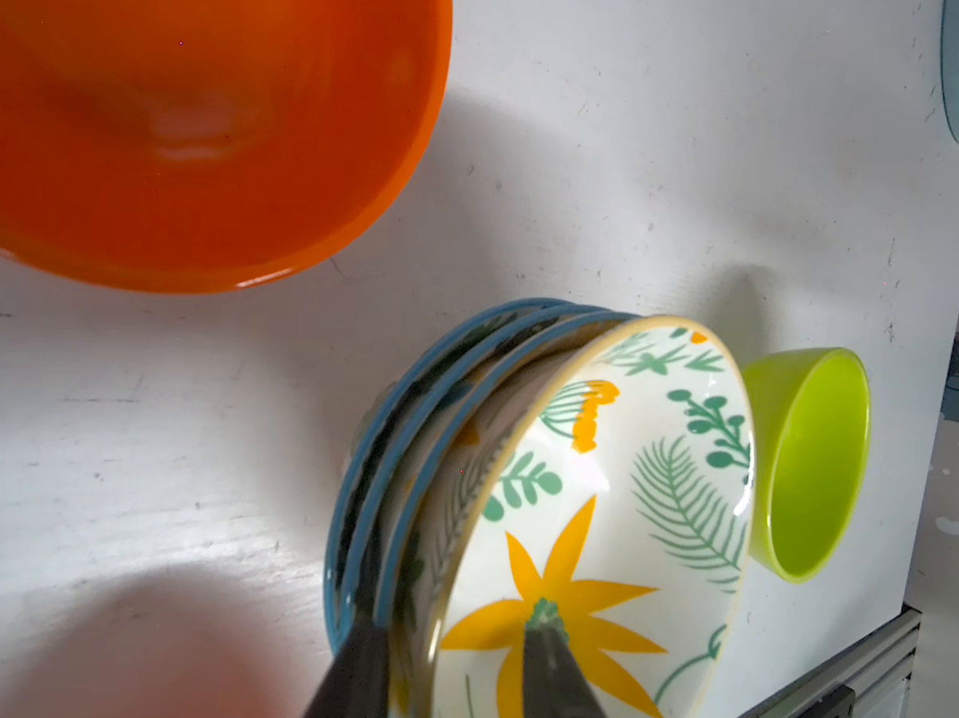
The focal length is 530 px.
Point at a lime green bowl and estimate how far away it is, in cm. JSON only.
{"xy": [798, 450], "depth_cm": 30.1}
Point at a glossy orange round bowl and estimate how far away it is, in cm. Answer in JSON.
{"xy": [136, 76], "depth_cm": 12.4}
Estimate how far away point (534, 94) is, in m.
0.204
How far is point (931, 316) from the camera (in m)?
0.513
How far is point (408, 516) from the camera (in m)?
0.097
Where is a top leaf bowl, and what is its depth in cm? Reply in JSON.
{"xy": [593, 542], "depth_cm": 17.2}
